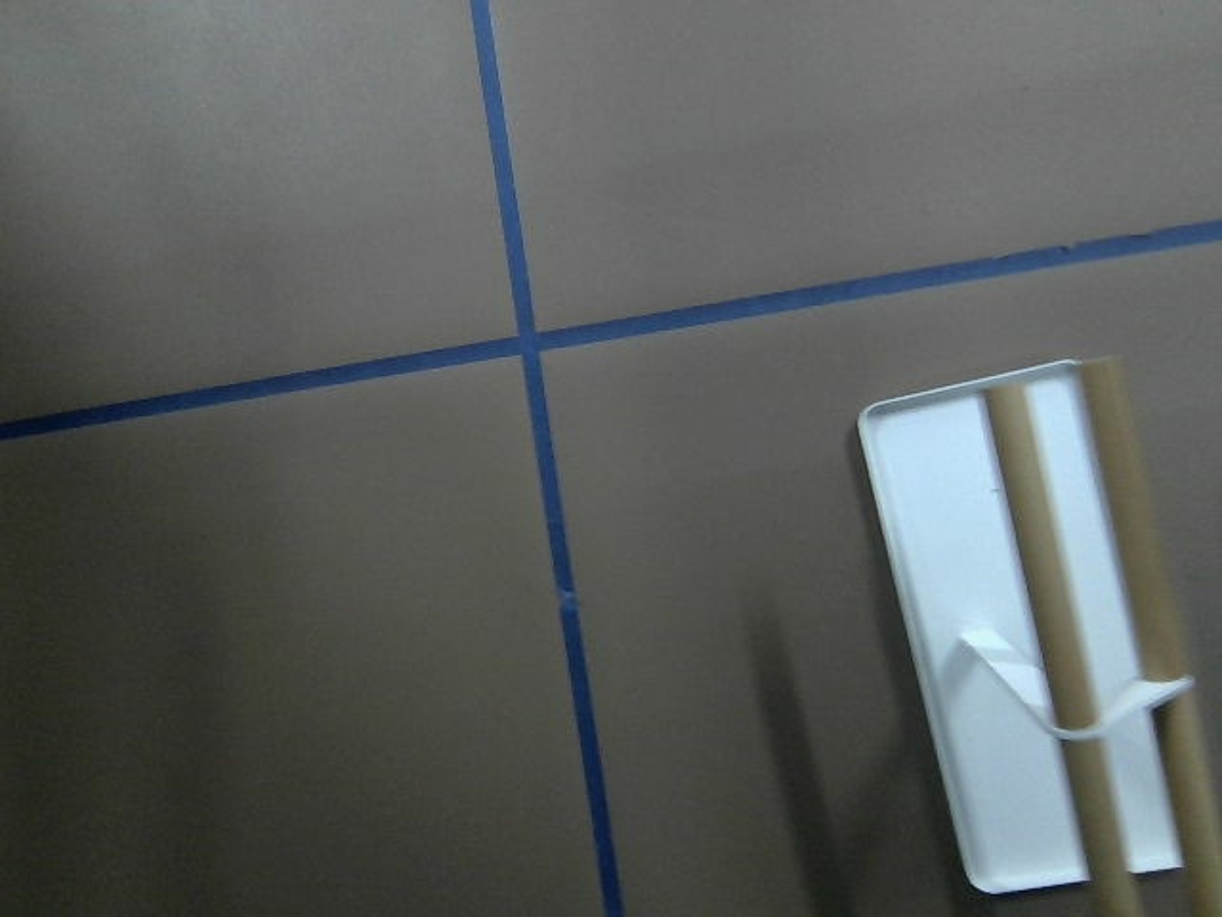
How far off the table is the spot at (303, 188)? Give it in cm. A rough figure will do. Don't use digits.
Zero centimetres.

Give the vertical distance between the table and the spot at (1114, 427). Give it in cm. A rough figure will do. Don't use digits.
Eleven centimetres.

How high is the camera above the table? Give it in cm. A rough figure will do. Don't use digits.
Forty-five centimetres.

